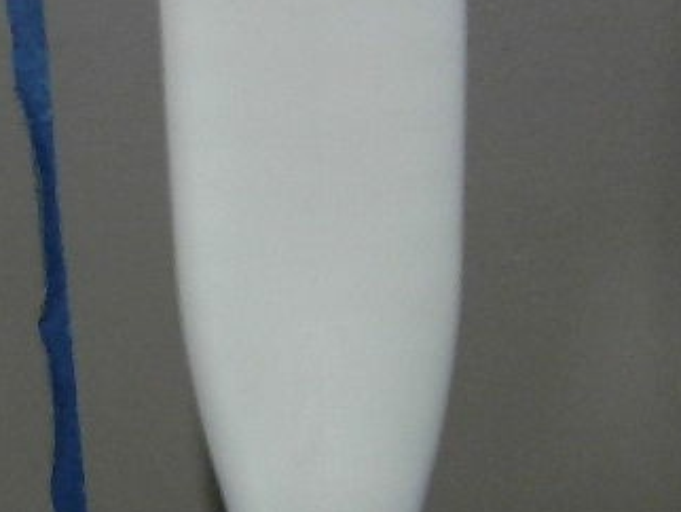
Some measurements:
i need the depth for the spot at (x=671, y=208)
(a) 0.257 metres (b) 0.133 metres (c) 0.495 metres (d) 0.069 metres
(a)

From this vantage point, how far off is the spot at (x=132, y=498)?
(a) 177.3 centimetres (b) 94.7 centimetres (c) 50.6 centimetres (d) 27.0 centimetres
(d)

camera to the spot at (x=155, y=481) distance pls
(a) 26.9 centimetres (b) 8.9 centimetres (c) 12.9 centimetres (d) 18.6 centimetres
(a)

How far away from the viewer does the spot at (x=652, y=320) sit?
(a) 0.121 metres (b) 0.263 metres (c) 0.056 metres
(b)

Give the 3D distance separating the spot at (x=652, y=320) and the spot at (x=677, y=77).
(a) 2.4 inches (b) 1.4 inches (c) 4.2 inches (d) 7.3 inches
(a)

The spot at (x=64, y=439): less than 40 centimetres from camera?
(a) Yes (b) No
(a)

